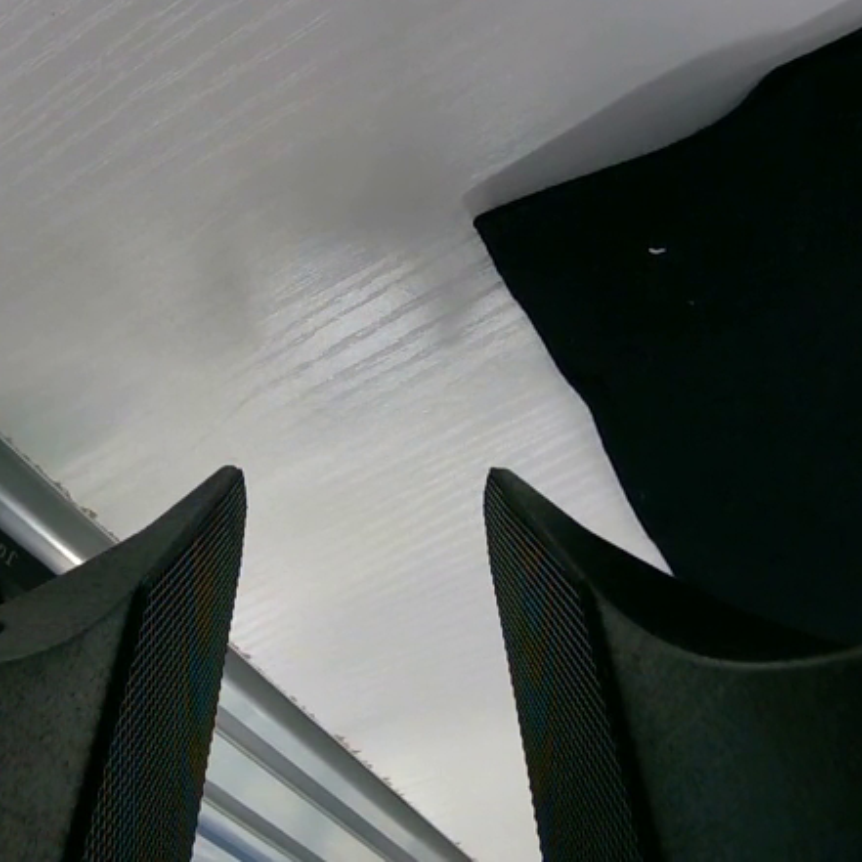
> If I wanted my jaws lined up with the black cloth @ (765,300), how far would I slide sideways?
Right by 84 millimetres
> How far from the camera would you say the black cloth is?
160 millimetres
